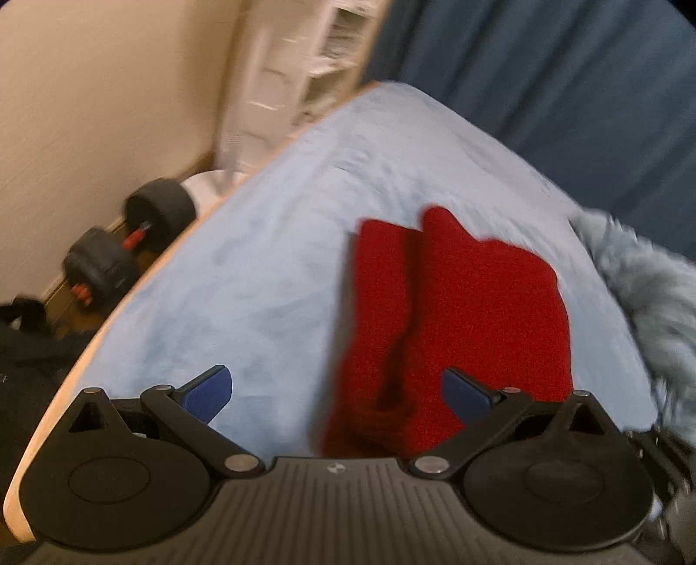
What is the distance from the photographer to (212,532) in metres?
0.039

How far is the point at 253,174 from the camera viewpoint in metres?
0.416

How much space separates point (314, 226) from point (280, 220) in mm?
42

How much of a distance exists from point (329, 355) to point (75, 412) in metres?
0.228

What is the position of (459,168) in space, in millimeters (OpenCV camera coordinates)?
(299, -306, 741)

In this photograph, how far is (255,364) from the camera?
9.86 inches

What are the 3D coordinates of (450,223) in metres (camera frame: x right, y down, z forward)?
(0.123, -0.074, 0.342)

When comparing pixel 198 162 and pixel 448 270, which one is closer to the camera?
pixel 448 270

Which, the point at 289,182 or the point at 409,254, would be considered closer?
the point at 409,254

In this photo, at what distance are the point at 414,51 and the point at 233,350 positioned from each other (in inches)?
52.19

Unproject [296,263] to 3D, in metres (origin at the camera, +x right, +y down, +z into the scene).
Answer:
(-0.045, -0.028, 0.338)

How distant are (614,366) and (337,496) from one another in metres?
0.769

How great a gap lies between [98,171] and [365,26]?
1121mm

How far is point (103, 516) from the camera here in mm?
35

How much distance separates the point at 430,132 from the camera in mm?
843

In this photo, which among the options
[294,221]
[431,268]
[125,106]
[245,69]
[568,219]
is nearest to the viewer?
[431,268]

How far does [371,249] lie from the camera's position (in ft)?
1.087

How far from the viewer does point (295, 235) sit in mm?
363

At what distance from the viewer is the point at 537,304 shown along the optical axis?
0.315m

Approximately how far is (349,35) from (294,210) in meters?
1.050

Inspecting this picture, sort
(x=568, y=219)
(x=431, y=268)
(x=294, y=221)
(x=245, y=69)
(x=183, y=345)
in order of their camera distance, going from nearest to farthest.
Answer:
(x=183, y=345) < (x=431, y=268) < (x=294, y=221) < (x=245, y=69) < (x=568, y=219)

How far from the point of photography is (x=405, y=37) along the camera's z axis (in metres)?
0.997

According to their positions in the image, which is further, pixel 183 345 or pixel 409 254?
pixel 409 254
